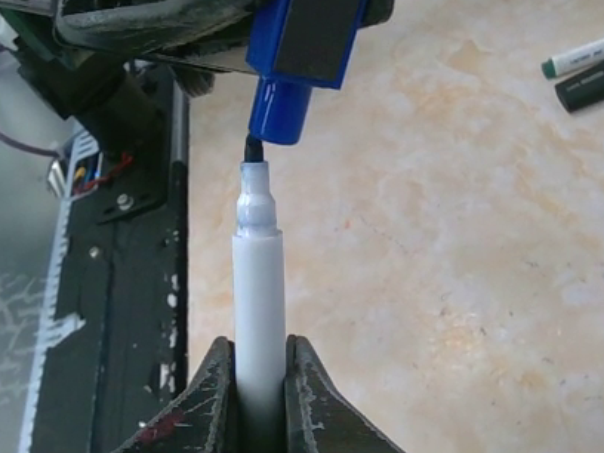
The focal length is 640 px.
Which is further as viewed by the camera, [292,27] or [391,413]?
[391,413]

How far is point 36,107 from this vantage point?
72.2 centimetres

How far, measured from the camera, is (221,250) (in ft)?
1.58

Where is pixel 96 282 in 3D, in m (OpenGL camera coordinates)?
(-0.164, -0.045, -0.506)

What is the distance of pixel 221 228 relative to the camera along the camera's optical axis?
49.5cm

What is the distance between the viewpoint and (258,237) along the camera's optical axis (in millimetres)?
107

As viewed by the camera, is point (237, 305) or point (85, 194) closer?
point (237, 305)

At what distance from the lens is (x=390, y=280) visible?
405 millimetres

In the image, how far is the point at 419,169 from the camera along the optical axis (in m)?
0.45

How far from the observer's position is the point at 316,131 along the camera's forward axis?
0.52m

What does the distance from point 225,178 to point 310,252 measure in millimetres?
121

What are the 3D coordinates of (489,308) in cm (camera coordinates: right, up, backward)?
(10.7, -4.7, -36.7)

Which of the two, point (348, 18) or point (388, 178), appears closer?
point (348, 18)

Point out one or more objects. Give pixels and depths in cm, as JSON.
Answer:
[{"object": "white pen", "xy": [258, 287], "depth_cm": 10.9}, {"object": "blue cap", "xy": [310, 8], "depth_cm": 9.4}]

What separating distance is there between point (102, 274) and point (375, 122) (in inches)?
9.68

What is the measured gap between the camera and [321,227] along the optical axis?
45.4 centimetres

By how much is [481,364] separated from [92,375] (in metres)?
0.27

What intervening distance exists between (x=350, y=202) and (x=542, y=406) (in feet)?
0.64
